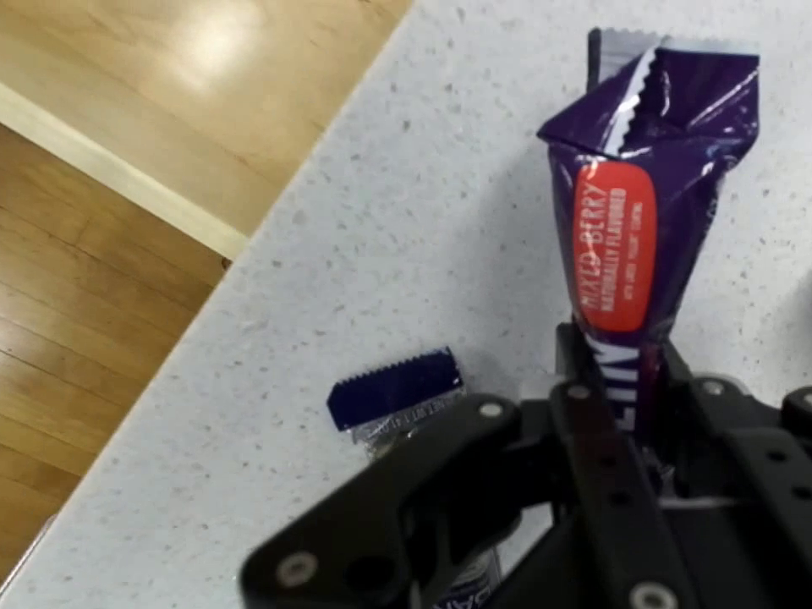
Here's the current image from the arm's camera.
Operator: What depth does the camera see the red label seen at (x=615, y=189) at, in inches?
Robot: ~4.8 in
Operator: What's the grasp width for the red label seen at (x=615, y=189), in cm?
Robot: ~1.7 cm
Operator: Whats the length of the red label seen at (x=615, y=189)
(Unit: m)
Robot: ~0.037 m
